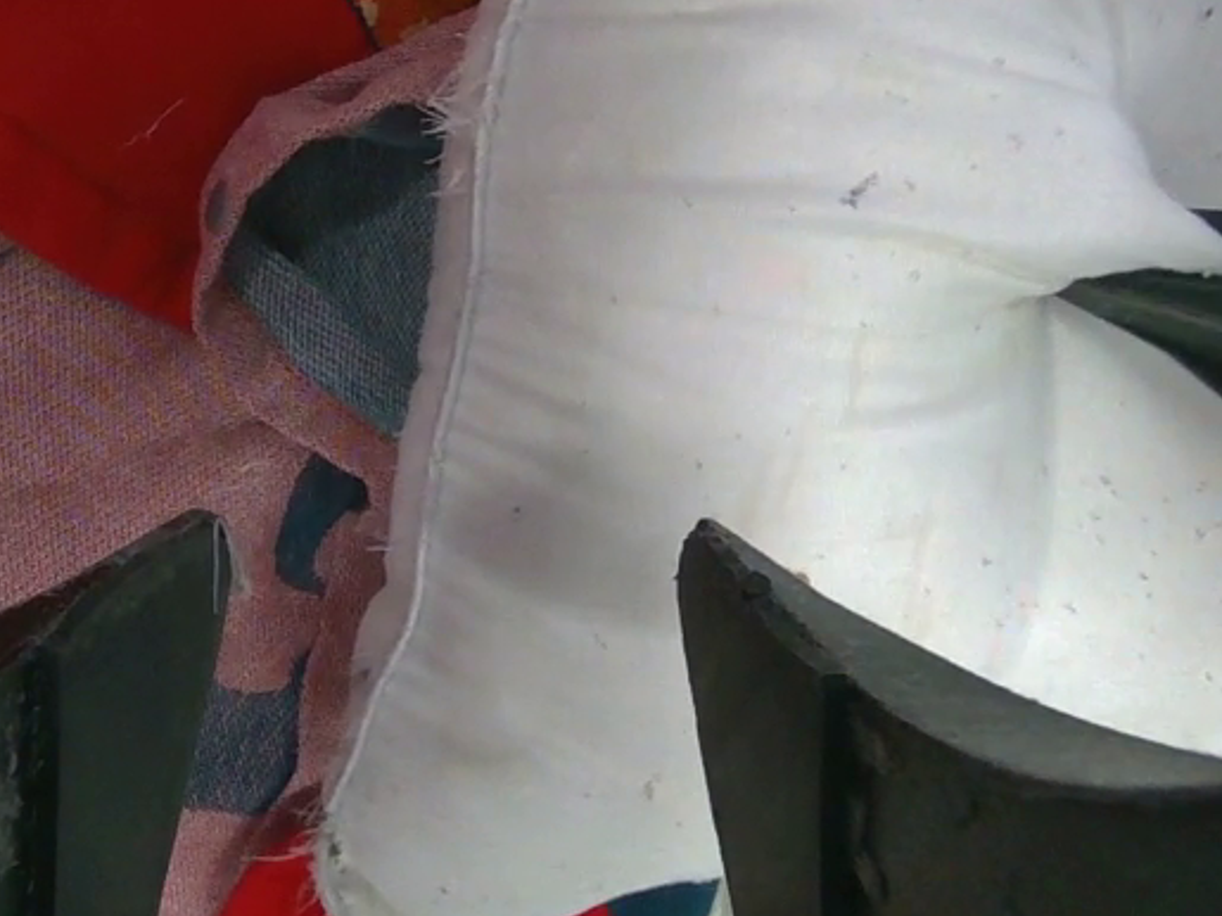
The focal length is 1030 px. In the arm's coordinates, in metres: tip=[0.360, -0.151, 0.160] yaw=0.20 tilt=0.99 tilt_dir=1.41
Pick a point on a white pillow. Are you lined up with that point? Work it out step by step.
White pillow: at (874, 67)
Spot straight below the gripper: (217, 481)
Error right in the image ≈ 0.068 m
Error up in the image ≈ 0.075 m
Image right, in the arm's axes = (cos(yaw), sin(yaw)) = (cos(0.20), sin(0.20)) = (0.980, 0.199)
Image up, in the arm's axes = (-sin(yaw), cos(yaw)) = (-0.199, 0.980)
Move = error right × image right + error up × image up = 0.068 × (0.980, 0.199) + 0.075 × (-0.199, 0.980) = (0.052, 0.087) m
New position = tip + move = (0.360, -0.151) + (0.052, 0.087) = (0.412, -0.064) m
Distance to move = √(0.052² + 0.087²) = 0.101 m
Lined up (within 0.02 m)? 0.101 ≥ 0.02, so no
